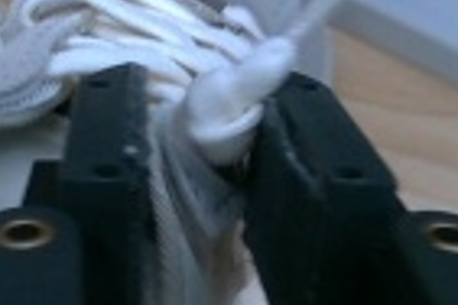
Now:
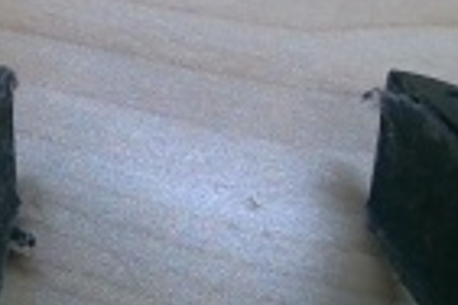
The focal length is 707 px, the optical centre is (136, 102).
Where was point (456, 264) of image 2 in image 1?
on the gripper
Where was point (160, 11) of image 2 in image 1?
out of view
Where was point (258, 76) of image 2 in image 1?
out of view
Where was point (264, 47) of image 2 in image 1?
out of view
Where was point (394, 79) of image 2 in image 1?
on the gripper
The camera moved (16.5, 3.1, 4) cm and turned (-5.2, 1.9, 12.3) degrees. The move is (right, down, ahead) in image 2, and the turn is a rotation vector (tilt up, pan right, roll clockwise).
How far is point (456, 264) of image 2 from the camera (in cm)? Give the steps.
In image 1: it moves with the camera, so can't triangulate
Depth ≈ 7.9 cm
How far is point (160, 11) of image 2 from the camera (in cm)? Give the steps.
In image 1: out of view, so can't triangulate
Depth ≈ 12.8 cm
